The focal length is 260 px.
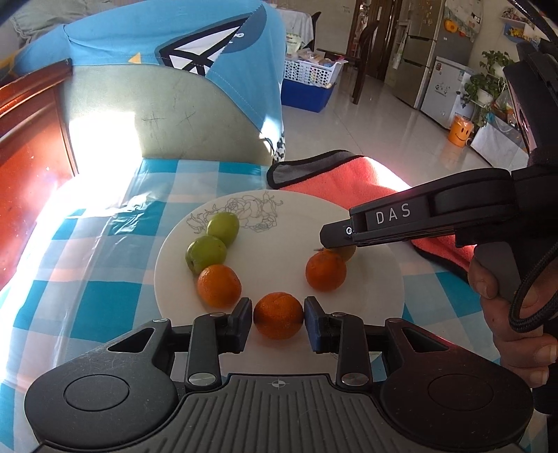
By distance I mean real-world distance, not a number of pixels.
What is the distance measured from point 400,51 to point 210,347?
3.825 m

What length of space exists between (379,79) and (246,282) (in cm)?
444.1

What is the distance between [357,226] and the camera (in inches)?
5.34

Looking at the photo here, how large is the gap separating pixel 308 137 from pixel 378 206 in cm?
126.6

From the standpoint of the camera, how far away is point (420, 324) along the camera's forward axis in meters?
0.194

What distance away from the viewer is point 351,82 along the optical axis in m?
2.421

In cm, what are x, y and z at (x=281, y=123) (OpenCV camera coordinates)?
(0.3, -16.4, 33.7)

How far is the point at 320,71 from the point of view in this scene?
1.356 metres

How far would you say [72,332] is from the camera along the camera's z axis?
14.6 centimetres

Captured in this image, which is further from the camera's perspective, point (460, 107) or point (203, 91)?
point (460, 107)

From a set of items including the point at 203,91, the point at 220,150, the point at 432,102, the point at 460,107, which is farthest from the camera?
the point at 432,102

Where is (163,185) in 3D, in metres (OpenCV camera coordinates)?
(-0.144, -0.068, 0.294)

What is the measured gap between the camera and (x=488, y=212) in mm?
66

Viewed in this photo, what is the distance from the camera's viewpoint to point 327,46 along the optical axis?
3383 millimetres

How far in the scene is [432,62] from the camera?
6.539 ft

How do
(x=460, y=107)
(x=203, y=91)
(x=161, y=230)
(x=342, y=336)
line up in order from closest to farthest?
(x=342, y=336)
(x=161, y=230)
(x=203, y=91)
(x=460, y=107)

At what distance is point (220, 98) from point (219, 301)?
245 mm

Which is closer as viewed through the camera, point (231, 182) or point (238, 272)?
point (238, 272)

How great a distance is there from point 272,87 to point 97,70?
0.784 ft

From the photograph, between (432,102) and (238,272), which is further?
(432,102)

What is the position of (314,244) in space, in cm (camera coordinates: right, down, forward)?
(3.3, 0.4, 24.4)

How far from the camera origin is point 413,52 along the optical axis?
221.2 centimetres

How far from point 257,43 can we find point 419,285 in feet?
1.044
